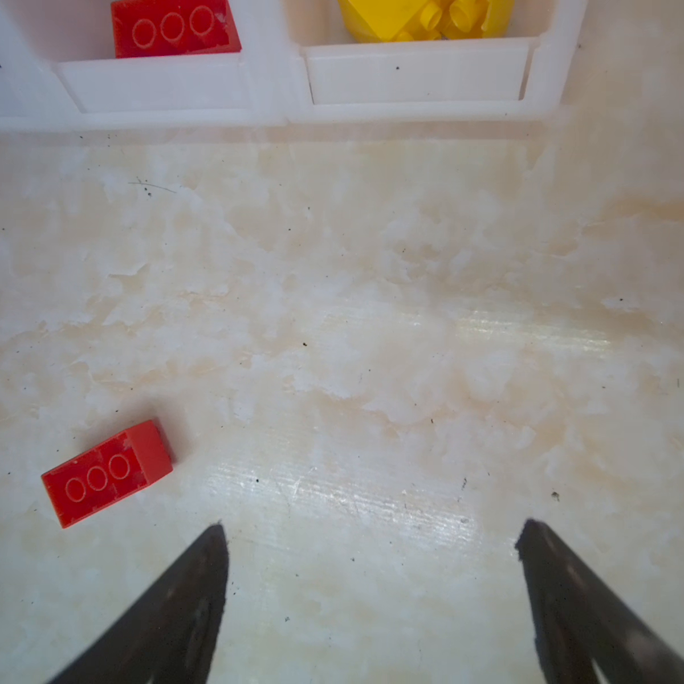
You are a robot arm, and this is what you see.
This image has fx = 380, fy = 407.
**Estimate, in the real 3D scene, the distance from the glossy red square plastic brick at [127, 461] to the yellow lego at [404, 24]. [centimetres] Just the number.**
24.7

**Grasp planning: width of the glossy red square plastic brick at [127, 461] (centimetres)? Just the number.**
3.0

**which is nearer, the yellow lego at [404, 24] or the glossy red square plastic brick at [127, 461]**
yellow lego

